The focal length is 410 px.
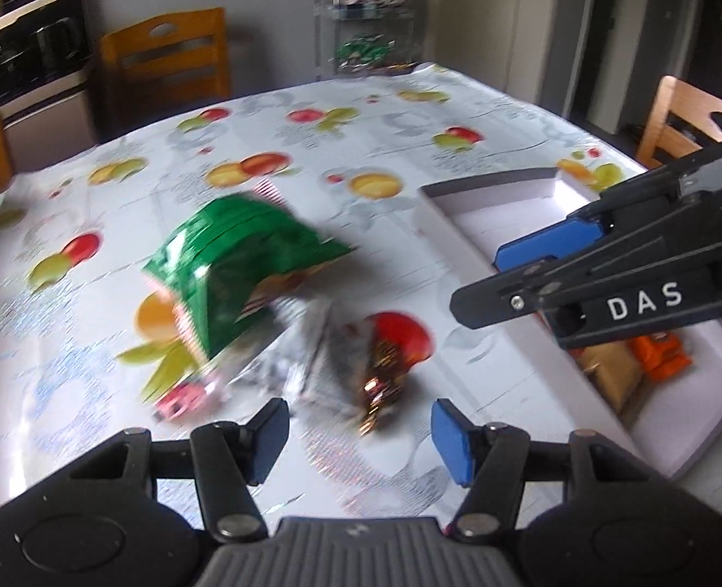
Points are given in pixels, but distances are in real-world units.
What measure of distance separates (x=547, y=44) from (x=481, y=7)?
46.0 centimetres

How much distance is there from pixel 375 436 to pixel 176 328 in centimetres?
16.5

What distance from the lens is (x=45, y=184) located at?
447 millimetres

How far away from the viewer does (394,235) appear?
358mm

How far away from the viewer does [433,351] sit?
26.9 cm

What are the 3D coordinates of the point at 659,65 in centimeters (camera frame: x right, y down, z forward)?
(275.1, -213.6, 249.3)

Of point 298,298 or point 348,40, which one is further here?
point 348,40

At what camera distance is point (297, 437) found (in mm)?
223

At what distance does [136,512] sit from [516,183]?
1.375ft

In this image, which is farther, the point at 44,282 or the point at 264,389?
the point at 44,282

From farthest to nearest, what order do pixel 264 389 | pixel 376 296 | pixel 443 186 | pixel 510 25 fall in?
pixel 510 25 > pixel 443 186 > pixel 376 296 > pixel 264 389

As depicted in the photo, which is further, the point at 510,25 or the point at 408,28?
the point at 510,25

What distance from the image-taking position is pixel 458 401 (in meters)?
0.24

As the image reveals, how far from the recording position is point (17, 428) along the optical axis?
20.0 centimetres

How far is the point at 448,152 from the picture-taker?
48.4cm

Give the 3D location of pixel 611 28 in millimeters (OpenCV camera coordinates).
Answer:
(2050, -2200, 2285)

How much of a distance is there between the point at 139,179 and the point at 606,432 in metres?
0.53

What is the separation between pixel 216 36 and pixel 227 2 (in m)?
0.17

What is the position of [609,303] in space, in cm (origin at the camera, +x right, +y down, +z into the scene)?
(7.0, 0.2, 9.8)

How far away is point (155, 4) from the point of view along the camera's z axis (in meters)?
0.97

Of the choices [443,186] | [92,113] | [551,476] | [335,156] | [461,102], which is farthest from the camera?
[92,113]

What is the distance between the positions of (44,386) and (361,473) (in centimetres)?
24.3

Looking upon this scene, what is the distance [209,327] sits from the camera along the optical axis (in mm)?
234
